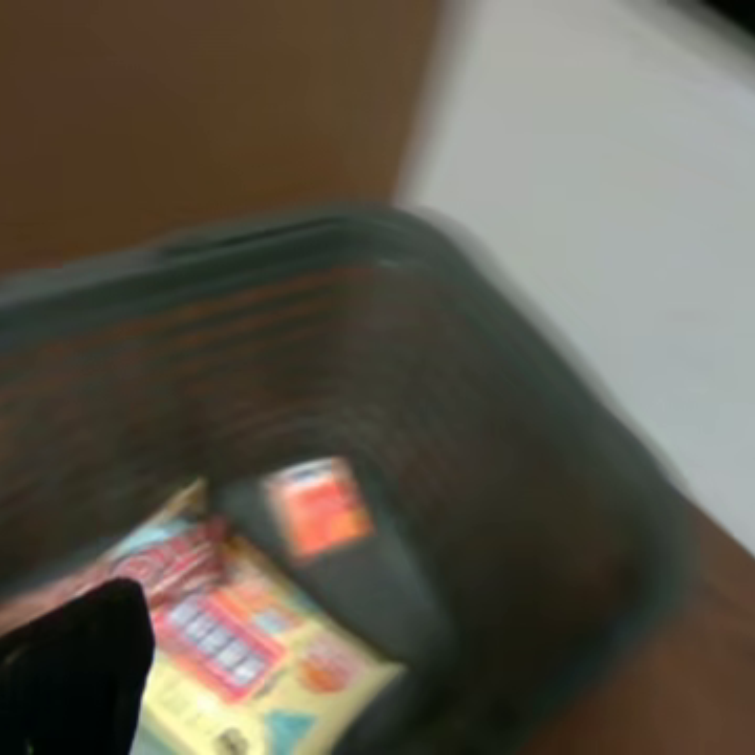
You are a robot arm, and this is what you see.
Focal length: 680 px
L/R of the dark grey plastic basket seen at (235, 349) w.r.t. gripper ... Left
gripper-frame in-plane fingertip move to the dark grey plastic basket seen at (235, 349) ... Left 14.5 cm; down 9.6 cm
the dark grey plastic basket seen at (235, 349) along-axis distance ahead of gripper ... 31.2 cm
